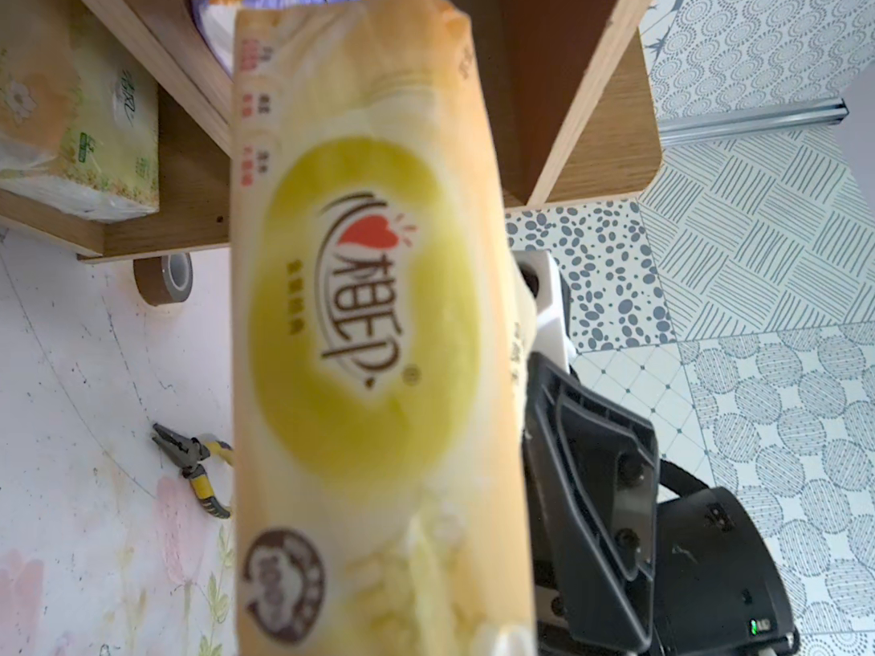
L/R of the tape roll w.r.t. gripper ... left
